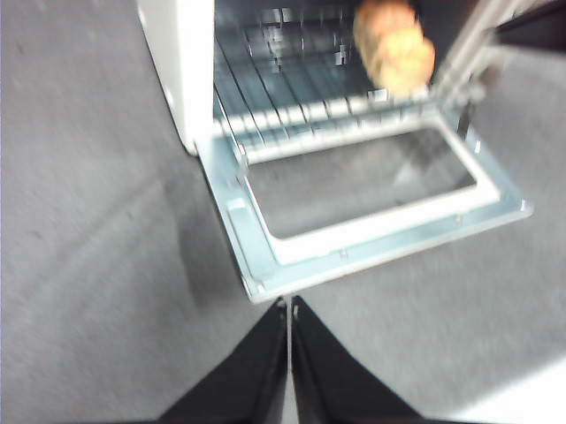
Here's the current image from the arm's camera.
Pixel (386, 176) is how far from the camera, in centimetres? Estimated at 43.5 centimetres.
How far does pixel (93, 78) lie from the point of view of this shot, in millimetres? I'd say 434 millimetres.
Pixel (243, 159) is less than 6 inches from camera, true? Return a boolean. False
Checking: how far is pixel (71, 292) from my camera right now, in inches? Close to 12.5 inches.
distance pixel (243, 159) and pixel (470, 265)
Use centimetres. The distance is about 24.2 centimetres.
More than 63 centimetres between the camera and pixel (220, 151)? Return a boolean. False
